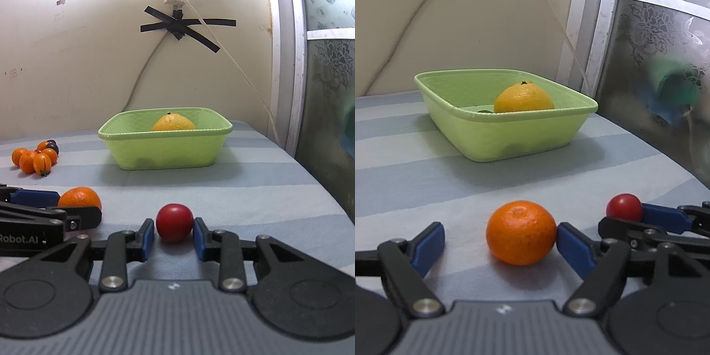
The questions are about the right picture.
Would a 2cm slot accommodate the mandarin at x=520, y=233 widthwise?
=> No.
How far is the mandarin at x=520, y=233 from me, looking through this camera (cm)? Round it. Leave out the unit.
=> 14
